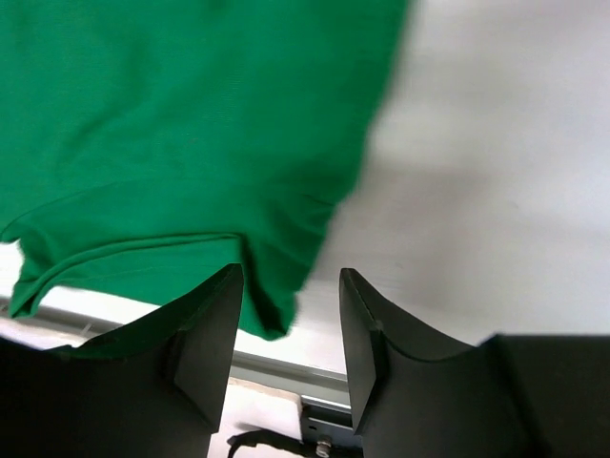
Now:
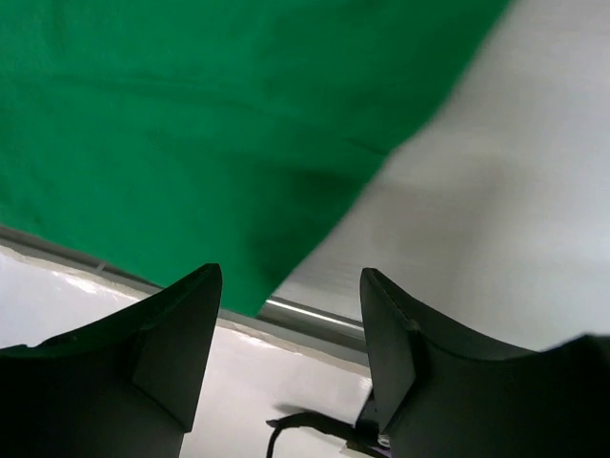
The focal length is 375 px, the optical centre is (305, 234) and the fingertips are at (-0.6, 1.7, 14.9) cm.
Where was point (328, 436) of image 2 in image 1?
[280, 451]
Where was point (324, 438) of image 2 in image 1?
[278, 452]
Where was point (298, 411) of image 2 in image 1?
[255, 429]
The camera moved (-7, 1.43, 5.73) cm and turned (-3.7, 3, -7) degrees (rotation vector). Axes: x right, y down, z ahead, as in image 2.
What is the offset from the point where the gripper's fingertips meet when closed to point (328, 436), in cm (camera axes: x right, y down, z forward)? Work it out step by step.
Match in image 1: (280, 451)
Lens distortion: small
Corrected for the turn = (280, 451) rotated by (3.7, -3, 7) degrees = (237, 415)
Parallax in x = 237 - 328 = -91 px
Pixels from centre = 237 - 305 = -68 px
Depth = (focal length * move right - pixels from centre * move ahead) / parallax = (375 * (-7) - (-68) * 5.73) / (-91) = (-2625 - (-389.64)) / (-91) = -2235.36 / (-91) = 24.6 cm
Right of the camera = (x - centre x) * depth / focal length = (328 - 305) * 24.6 / 375 = 1.5 cm
Down from the camera = (y - centre y) * depth / focal length = (436 - 234) * 24.6 / 375 = 13.3 cm
Offset = (right, down, depth) - fingertips = (1.5, 13.3, 24.6) - (-0.6, 1.7, 14.9) = (2.1, 11.6, 9.7) cm
If I closed now, would that point be between the fingertips? no
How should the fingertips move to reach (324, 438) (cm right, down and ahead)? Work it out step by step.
Match in image 1: (278, 452)
Lens distortion: small
Corrected for the turn = (278, 452) rotated by (3.7, -3, 7) degrees = (235, 416)
Parallax in x = 235 - 324 = -89 px
Pixels from centre = 235 - 305 = -70 px
Depth = (focal length * move right - pixels from centre * move ahead) / parallax = (375 * (-7) - (-70) * 5.73) / (-89) = (-2625 - (-401.1)) / (-89) = -2223.9 / (-89) = 25.0 cm
Right of the camera: about 1.3 cm
Down from the camera: about 13.8 cm
Offset = (right, down, depth) - fingertips = (1.3, 13.8, 25.0) - (-0.6, 1.7, 14.9) = (1.9, 12.1, 10.1) cm
If I closed now, would that point be between the fingertips? no
